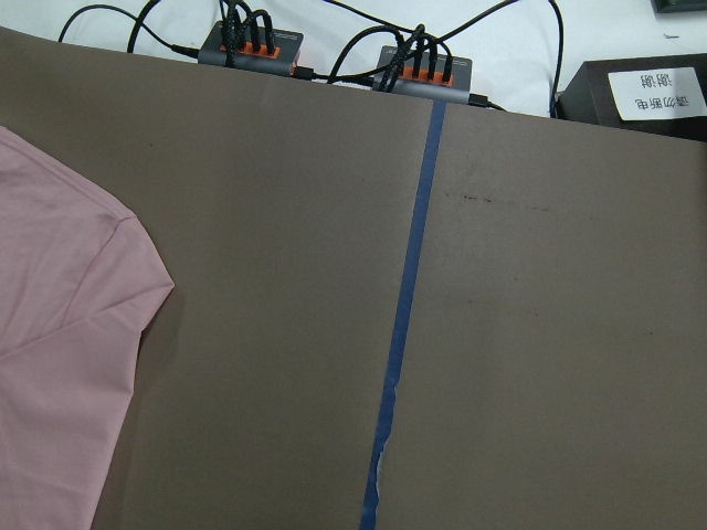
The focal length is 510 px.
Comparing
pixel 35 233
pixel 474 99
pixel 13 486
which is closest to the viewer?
pixel 13 486

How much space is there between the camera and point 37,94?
1.341 ft

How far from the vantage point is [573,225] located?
381 millimetres

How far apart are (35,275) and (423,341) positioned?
28.3 cm

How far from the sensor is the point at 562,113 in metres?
0.51

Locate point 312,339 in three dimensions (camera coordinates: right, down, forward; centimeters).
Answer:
(-3.0, 5.3, 35.7)

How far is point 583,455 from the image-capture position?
338 mm

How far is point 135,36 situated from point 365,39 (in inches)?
8.92

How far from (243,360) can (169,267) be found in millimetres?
88

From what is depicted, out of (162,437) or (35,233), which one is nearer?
(162,437)

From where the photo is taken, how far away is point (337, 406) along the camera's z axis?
0.34 meters

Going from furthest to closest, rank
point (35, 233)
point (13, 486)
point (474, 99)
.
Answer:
1. point (474, 99)
2. point (35, 233)
3. point (13, 486)

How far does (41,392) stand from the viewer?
0.34m

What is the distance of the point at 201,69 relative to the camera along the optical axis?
1.363 ft

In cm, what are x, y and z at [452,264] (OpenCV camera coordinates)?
(7.1, 0.1, 37.3)

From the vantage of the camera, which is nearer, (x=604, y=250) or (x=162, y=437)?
(x=162, y=437)

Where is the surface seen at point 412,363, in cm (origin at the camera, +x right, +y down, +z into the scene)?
(4.0, 7.0, 35.3)

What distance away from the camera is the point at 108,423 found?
337mm

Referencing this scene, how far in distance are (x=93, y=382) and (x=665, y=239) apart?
42.1 centimetres

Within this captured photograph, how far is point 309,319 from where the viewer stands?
361 millimetres

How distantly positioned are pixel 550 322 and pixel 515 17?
36.4 cm

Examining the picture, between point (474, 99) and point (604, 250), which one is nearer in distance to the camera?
point (604, 250)

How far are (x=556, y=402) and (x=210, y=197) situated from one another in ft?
0.94
